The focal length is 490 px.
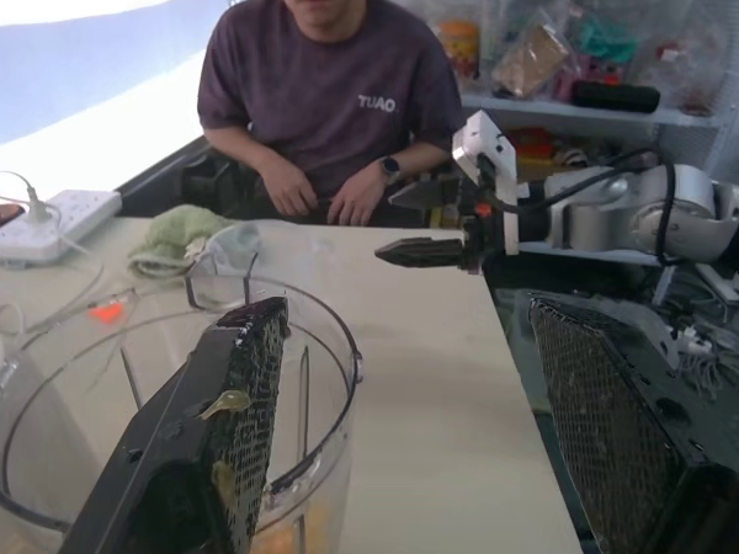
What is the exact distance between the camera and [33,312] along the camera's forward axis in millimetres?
505

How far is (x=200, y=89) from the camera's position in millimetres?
1050

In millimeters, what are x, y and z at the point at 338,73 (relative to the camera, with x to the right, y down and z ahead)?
(-62, -408, 965)

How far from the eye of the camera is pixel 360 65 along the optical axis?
95.8cm

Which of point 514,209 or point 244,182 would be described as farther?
point 244,182

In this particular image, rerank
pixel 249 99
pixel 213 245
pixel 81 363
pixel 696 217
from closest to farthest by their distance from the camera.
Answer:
1. pixel 81 363
2. pixel 696 217
3. pixel 213 245
4. pixel 249 99

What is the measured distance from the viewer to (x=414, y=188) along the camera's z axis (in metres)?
0.423

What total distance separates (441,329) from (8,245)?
20.58 inches

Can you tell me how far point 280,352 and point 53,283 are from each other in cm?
57.1

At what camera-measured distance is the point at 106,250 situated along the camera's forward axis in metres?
0.624

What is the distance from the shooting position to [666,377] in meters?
0.069

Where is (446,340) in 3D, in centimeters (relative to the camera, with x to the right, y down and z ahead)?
(7.9, 6.5, 49.8)

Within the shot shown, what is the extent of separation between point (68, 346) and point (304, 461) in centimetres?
12.8

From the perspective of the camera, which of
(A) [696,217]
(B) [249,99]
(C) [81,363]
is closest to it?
(C) [81,363]

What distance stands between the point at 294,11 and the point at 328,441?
923 mm

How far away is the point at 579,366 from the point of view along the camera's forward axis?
0.273 feet

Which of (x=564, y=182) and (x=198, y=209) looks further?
(x=198, y=209)

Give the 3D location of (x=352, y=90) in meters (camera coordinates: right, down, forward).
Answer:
(-0.032, -0.379, 0.980)

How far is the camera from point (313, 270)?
613mm

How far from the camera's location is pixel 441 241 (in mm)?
401

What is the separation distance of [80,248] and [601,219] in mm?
578

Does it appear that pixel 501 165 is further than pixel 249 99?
No

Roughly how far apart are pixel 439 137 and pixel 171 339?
3.090 ft
